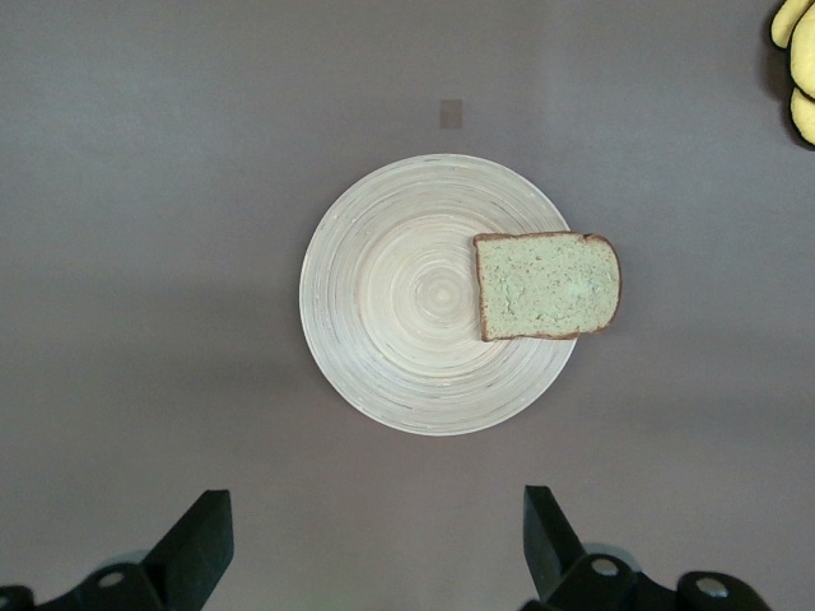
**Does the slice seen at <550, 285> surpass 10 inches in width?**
no

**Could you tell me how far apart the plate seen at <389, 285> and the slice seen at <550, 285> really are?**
about 6.9 inches

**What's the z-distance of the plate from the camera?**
about 21.7 inches

